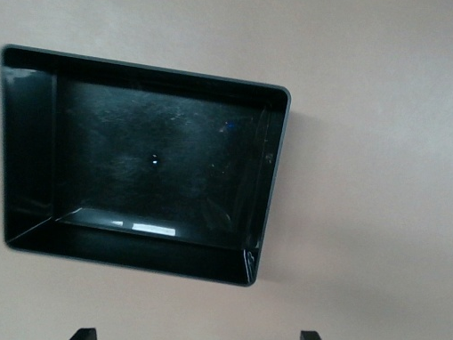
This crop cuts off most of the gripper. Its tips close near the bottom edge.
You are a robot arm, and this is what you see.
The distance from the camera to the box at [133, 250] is 479 mm.
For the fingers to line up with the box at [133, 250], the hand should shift 113 mm to the left.
